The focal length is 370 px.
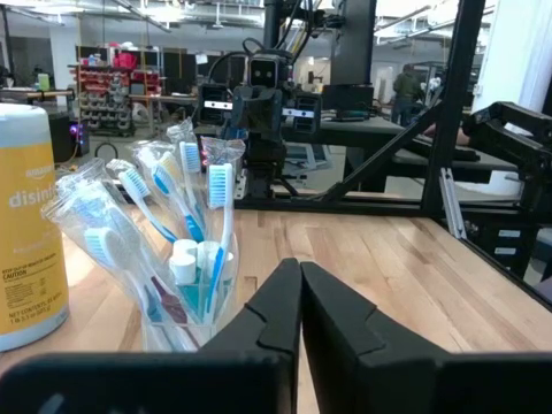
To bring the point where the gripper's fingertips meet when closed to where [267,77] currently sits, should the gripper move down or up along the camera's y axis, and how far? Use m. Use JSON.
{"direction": "up", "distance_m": 0.219}

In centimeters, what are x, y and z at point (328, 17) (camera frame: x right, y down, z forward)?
(16.3, -59.1, 116.7)

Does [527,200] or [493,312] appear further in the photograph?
[527,200]

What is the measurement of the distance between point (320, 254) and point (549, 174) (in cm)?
52.4

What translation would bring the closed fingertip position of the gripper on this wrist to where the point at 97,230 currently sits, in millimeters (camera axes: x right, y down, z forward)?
(-108, -7, 97)

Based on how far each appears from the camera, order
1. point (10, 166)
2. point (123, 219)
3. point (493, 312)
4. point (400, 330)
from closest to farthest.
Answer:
point (400, 330) → point (123, 219) → point (10, 166) → point (493, 312)

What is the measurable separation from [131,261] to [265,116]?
14.33 inches

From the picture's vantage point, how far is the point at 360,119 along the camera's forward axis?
3.915ft

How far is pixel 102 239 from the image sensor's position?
0.679ft

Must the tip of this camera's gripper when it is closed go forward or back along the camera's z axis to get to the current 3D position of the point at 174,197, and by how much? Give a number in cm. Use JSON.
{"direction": "forward", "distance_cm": 22.5}

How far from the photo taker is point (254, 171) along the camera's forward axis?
75.0 centimetres

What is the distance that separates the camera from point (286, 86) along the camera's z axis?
584mm

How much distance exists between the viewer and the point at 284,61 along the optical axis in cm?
57.2

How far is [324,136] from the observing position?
1047 millimetres

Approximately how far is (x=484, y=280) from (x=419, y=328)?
180 mm

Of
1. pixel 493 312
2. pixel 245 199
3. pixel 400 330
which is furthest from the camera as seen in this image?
pixel 245 199

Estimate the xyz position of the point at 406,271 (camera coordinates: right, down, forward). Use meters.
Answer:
(0.185, 0.092, 0.533)

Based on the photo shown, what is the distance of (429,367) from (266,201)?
0.704m

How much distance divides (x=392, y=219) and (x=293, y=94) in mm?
326

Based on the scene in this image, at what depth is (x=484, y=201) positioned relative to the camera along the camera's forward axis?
0.824 m

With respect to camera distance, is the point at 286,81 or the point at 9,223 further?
the point at 286,81

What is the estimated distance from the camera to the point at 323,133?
1047mm

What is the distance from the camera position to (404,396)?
4.5 centimetres

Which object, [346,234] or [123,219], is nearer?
[123,219]

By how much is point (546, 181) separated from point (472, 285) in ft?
1.309

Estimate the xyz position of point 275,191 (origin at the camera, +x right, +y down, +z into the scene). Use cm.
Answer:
(-0.2, -3.5, 84.4)

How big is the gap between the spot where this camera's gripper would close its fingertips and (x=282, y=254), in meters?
0.453
